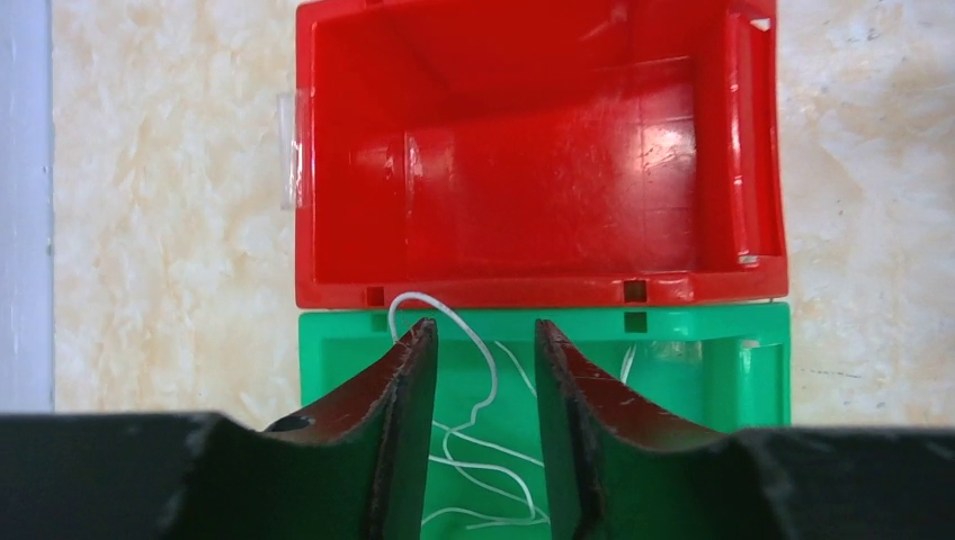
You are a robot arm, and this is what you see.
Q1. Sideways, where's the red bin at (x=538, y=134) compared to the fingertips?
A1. Something like 1.0 inches to the right.

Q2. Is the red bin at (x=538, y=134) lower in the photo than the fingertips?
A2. No.

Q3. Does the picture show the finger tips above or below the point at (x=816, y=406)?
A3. In the picture, the finger tips are above the point at (x=816, y=406).

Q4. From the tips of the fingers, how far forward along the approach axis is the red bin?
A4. Still 4.8 inches.

